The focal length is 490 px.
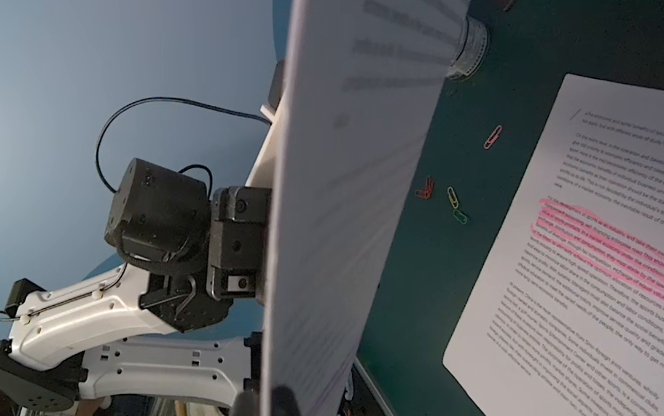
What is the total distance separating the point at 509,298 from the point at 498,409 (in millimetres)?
91

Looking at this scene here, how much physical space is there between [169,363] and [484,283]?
1.174 feet

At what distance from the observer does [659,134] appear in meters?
0.417

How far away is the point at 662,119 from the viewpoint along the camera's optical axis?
0.416m

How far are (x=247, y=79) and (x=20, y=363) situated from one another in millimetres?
524

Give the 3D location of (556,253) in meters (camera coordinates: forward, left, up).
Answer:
(0.473, -0.190, -0.033)

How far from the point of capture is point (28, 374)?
0.504m

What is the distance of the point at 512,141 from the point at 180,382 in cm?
44.8

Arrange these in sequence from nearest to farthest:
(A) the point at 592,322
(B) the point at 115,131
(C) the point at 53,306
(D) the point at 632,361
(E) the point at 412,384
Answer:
(D) the point at 632,361, (A) the point at 592,322, (C) the point at 53,306, (E) the point at 412,384, (B) the point at 115,131

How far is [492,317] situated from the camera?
519mm

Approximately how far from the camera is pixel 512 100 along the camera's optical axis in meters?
0.552

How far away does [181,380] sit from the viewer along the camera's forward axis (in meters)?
0.583

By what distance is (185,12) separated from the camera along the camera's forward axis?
75.2 centimetres

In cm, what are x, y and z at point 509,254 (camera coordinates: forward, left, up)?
(51.4, -16.6, -3.7)

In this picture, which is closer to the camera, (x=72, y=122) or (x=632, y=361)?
(x=632, y=361)

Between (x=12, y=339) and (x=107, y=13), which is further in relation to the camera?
(x=107, y=13)

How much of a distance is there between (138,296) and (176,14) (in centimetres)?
49.3

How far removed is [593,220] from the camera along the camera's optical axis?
0.449 meters

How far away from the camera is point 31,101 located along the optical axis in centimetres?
70.8

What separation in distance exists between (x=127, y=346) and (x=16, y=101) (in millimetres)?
420

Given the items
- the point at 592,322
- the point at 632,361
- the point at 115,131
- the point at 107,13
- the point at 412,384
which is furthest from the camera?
the point at 115,131

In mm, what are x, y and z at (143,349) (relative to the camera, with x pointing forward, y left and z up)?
(576, 226, -154)
